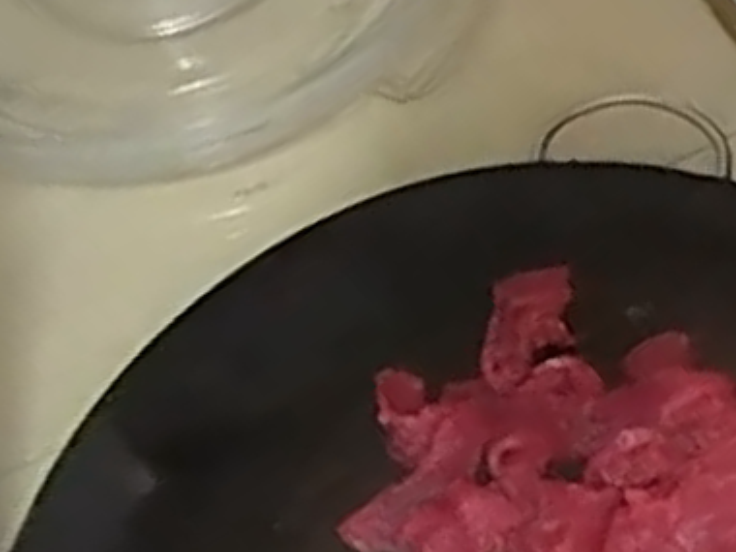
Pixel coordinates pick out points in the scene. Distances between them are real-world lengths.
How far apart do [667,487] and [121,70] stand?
291 millimetres

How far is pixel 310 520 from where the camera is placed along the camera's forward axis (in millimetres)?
431

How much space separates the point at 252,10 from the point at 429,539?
10.10 inches

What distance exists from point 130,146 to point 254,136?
0.047 meters

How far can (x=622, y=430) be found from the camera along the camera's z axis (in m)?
0.418

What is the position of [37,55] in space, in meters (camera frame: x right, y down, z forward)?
(-0.129, -0.089, 0.580)

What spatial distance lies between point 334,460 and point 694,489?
0.369 feet

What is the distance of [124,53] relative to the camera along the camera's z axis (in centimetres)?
57.7

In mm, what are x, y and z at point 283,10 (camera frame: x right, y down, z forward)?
(-33, -109, 572)

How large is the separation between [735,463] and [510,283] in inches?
3.75

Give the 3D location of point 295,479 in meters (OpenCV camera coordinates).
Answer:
(-0.021, 0.062, 0.438)

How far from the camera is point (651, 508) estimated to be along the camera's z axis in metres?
0.401

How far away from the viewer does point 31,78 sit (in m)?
0.575

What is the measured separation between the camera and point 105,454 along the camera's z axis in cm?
45.2

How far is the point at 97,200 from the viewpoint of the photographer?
54.4 cm

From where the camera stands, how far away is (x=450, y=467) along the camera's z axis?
424 millimetres

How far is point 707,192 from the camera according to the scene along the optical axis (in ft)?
1.543

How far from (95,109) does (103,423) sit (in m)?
0.159
